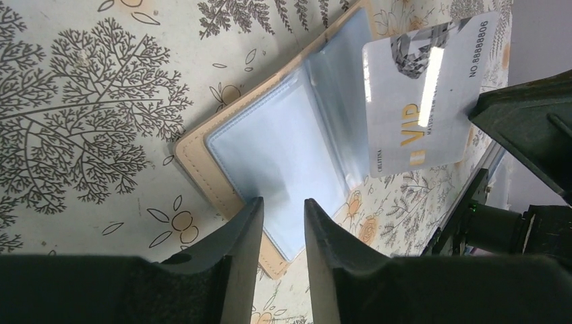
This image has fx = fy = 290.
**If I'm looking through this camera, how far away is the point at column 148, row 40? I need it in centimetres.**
About 10.7cm

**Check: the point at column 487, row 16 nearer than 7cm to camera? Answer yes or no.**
No

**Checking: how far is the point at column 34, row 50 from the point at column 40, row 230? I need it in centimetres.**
About 5.7cm

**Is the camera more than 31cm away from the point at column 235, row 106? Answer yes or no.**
No

